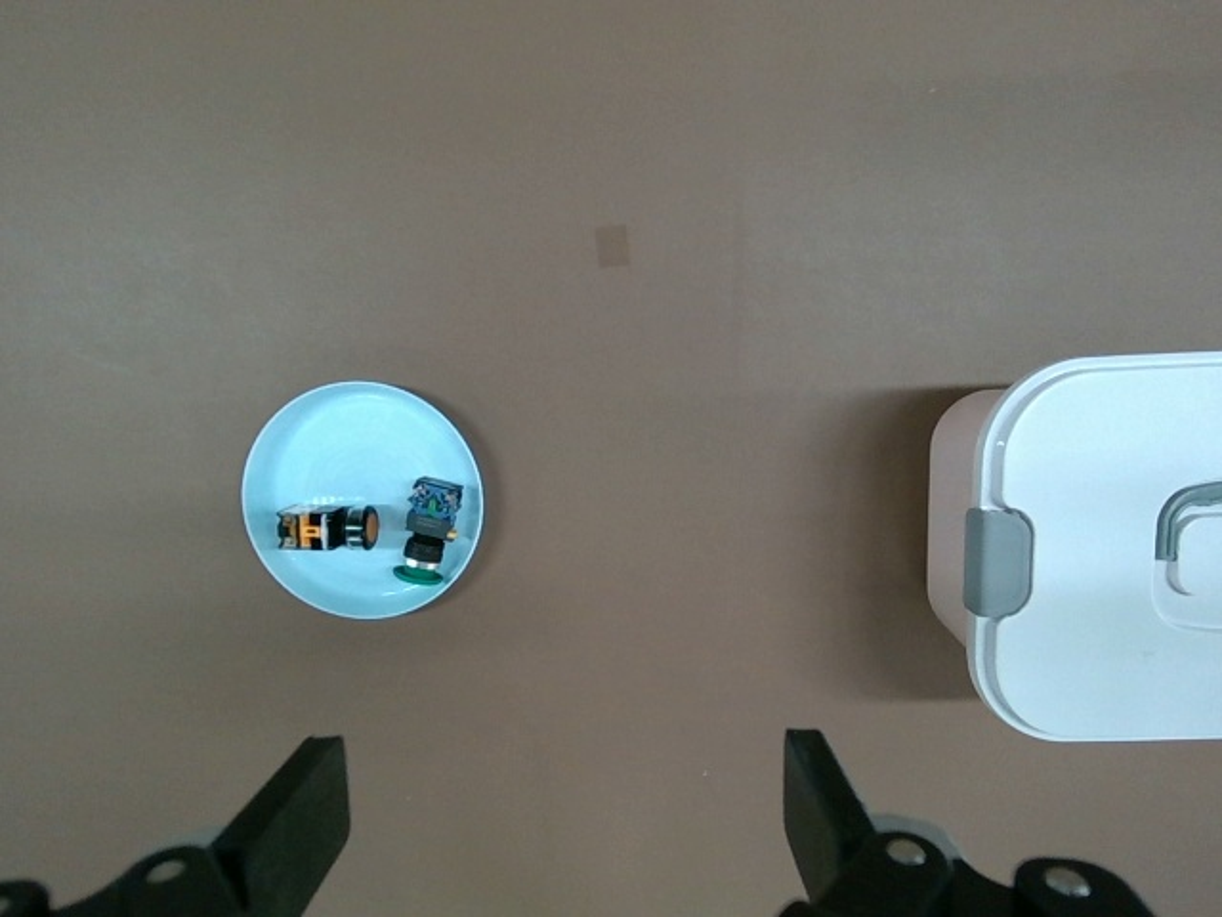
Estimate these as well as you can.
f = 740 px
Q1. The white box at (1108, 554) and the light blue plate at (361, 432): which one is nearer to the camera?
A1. The white box.

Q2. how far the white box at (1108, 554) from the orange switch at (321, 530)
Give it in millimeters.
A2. 519 millimeters.

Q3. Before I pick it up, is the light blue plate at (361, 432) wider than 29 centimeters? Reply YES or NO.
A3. NO.

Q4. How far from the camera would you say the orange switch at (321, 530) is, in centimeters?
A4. 54.4 centimeters.

